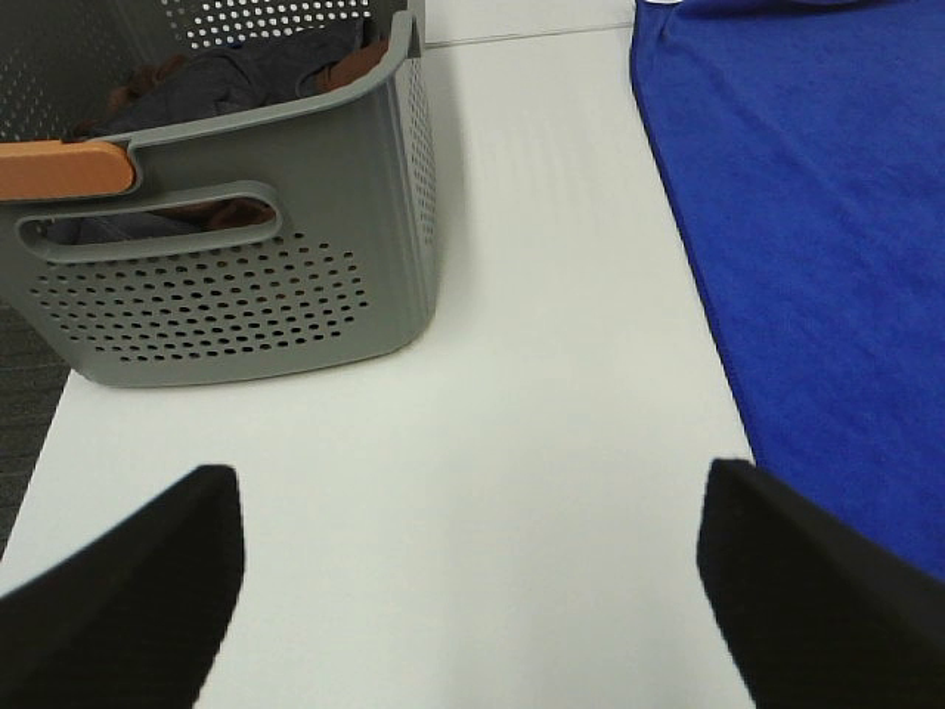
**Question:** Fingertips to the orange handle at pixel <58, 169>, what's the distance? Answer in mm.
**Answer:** 267

